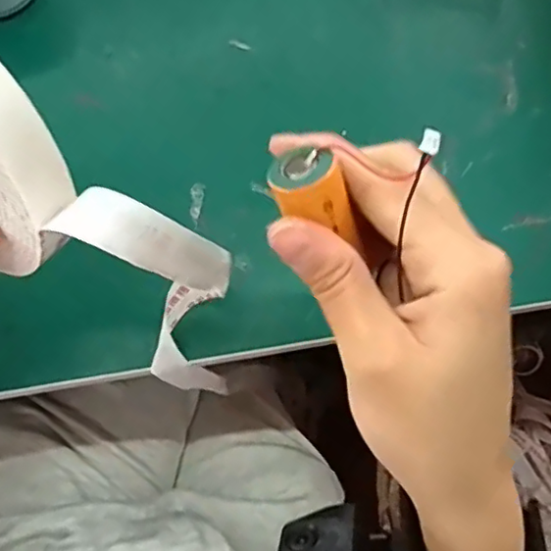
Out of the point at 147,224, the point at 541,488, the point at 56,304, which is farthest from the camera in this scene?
the point at 541,488

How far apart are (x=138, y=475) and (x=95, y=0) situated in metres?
0.334

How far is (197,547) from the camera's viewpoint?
0.414 metres

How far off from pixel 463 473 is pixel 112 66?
12.22 inches

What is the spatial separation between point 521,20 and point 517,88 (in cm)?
4.7

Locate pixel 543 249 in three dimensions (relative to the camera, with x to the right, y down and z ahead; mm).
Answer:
(146, -14, 331)

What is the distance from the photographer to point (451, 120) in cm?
35.5

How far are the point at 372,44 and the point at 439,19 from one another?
46 mm

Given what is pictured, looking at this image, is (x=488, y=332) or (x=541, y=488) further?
(x=541, y=488)

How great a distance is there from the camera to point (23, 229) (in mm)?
221

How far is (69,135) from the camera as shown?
371 millimetres

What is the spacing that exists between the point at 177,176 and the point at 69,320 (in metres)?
0.102

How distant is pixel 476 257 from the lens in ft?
0.562

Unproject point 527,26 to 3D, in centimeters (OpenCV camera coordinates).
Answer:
(15.2, -15.0, 36.6)

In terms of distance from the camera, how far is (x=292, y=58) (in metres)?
0.364

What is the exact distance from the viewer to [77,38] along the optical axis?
37.7cm

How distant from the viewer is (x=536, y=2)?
0.370 meters

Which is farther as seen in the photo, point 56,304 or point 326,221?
point 56,304

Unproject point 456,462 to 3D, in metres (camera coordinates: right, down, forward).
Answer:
(0.053, 0.055, 0.181)

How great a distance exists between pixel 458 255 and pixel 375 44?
0.234m

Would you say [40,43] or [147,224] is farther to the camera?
[40,43]

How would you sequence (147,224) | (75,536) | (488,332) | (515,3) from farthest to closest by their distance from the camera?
(75,536) > (515,3) > (147,224) > (488,332)

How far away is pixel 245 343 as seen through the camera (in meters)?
0.326
